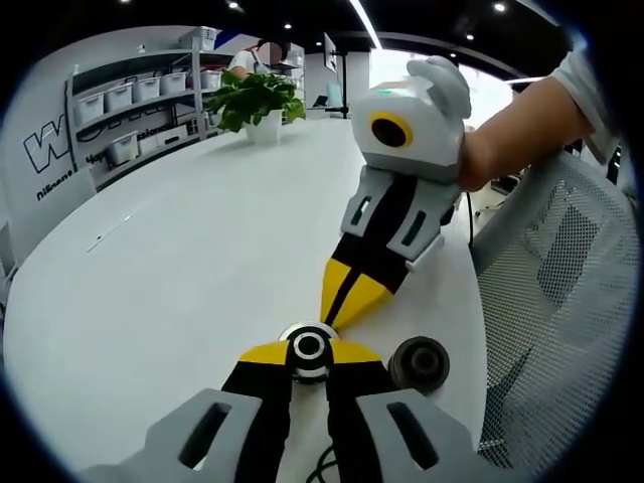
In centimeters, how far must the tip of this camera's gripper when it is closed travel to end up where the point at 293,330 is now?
2.5

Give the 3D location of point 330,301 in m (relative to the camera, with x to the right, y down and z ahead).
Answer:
(0.009, 0.040, 0.148)

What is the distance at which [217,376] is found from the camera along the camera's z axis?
0.379ft

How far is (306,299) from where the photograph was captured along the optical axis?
17.4cm

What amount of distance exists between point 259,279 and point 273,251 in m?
0.04

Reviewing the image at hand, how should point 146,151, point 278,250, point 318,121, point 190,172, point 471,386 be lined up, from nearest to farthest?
point 471,386, point 278,250, point 190,172, point 318,121, point 146,151

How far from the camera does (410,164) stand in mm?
125

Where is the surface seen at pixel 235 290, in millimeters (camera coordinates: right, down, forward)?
(-74, 41, 180)

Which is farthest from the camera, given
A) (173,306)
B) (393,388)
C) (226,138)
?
(226,138)

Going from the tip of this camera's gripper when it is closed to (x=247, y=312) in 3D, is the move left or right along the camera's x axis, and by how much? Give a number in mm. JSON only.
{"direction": "left", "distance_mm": 61}

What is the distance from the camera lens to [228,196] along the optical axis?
0.34 meters

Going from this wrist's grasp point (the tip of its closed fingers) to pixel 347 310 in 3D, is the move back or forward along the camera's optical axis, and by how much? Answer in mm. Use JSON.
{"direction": "forward", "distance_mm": 28}

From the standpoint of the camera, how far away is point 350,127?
106.6cm

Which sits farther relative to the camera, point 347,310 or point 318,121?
point 318,121

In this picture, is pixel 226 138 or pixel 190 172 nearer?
pixel 190 172

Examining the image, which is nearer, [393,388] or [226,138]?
[393,388]

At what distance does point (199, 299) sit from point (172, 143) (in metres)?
2.35

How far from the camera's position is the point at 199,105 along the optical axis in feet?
5.51

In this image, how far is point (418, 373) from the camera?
102 millimetres

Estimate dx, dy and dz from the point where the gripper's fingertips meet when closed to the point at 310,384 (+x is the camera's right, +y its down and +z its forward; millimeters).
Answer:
(-8, 32, 1)

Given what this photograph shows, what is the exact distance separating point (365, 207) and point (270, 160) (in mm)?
427

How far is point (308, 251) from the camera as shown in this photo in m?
0.22

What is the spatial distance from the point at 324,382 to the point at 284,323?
56 mm

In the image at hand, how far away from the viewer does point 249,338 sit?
143mm

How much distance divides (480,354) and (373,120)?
0.19m

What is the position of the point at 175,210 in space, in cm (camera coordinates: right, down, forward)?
(-24.7, -5.9, 31.0)

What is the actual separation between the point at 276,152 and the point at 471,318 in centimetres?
60.4
